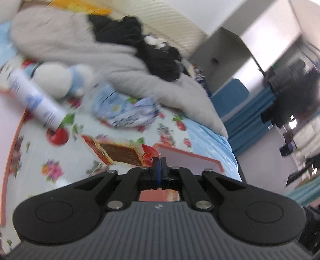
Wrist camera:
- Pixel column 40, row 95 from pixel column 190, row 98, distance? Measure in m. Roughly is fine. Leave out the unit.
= 0.74
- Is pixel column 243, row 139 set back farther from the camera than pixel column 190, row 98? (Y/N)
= Y
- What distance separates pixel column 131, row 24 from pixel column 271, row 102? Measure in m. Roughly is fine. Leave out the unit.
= 2.19
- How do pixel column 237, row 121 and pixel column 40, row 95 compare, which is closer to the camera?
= pixel column 40, row 95
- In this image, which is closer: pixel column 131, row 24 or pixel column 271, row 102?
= pixel column 131, row 24
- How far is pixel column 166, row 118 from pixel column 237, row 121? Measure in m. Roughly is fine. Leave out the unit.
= 2.00
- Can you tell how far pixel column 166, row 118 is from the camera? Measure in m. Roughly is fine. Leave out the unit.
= 0.71
